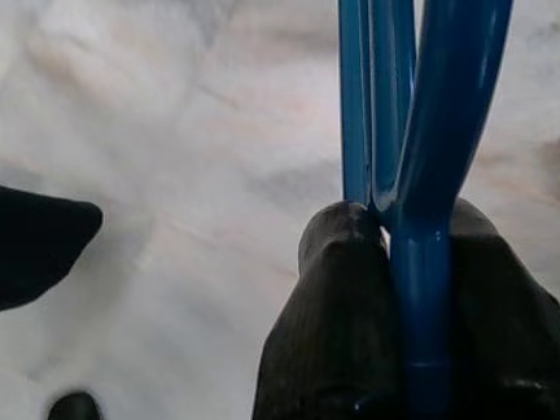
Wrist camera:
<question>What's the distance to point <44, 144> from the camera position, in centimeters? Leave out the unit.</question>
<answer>76.7</answer>
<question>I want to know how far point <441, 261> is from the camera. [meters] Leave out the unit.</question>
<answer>0.067</answer>
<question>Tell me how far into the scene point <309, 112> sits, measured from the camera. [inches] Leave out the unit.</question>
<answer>27.9</answer>
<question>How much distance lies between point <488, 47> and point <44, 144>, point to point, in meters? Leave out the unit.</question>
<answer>0.801</answer>
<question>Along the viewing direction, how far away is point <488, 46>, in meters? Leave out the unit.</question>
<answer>0.053</answer>
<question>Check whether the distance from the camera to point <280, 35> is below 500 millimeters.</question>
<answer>no</answer>
